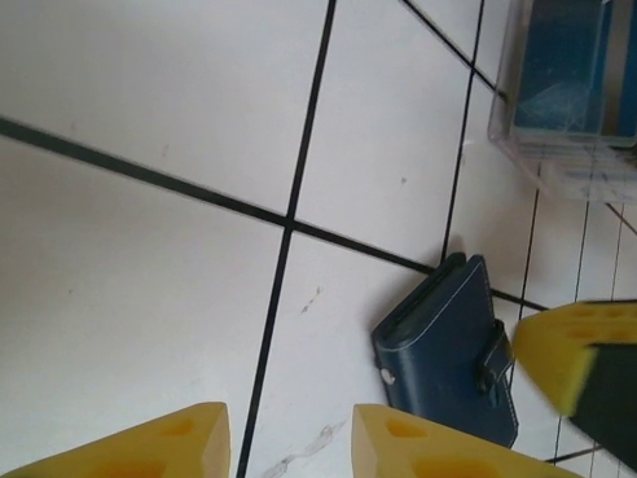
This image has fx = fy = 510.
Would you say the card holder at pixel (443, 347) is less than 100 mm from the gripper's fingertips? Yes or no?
no
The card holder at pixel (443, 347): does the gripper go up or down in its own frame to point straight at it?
down
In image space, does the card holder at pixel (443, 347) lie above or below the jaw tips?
above
